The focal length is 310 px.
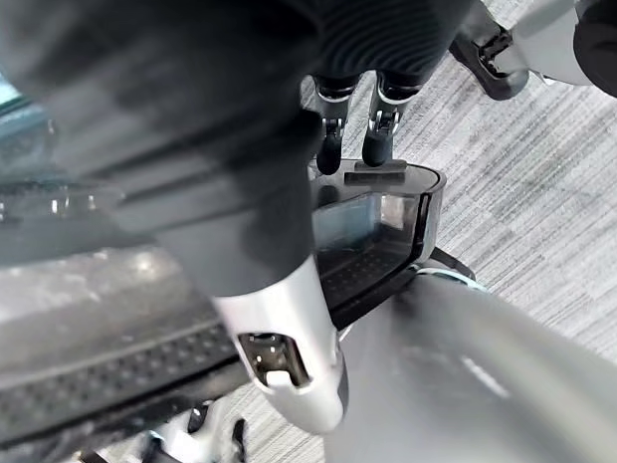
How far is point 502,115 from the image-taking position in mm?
582

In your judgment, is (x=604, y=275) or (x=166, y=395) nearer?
(x=166, y=395)

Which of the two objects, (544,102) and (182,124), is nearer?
(182,124)

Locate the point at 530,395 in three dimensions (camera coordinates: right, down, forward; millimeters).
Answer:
(118, 88, 168)

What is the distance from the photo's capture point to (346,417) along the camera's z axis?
0.130 m

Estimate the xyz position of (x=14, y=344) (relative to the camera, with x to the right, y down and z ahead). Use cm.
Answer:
(-7.9, 3.0, 7.9)

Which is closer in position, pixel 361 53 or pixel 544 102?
pixel 361 53

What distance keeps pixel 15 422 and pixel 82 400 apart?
0.014 metres

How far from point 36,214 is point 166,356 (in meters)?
0.070

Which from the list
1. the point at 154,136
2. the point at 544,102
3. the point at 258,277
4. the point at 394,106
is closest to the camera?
the point at 154,136

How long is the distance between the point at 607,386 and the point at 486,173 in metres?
0.526

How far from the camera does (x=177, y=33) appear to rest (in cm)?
5.2

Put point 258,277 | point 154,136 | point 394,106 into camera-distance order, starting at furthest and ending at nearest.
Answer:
point 394,106 → point 258,277 → point 154,136

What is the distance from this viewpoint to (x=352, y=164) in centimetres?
17.1

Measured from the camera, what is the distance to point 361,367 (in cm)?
14.7

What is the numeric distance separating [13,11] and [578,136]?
2.512 feet

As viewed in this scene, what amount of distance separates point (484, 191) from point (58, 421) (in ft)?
2.314

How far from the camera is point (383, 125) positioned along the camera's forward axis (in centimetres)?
14.7

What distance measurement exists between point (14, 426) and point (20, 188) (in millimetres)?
86

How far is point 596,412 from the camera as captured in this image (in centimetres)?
15.5

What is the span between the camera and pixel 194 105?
5.8 centimetres

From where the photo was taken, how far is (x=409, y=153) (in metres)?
0.623

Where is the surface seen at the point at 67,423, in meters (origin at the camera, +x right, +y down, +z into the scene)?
(-0.057, 0.045, 0.069)
